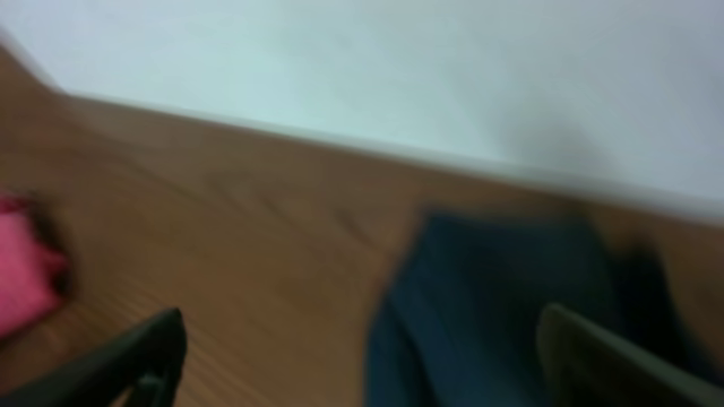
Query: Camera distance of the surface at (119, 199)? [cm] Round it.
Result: 50 cm
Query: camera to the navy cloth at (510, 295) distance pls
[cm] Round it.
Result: 32 cm
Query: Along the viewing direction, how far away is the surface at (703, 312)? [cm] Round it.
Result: 29 cm
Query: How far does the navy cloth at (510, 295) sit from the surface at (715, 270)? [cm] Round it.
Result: 17 cm
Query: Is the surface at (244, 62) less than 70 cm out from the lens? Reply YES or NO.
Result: YES
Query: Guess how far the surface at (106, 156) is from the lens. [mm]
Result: 558 mm
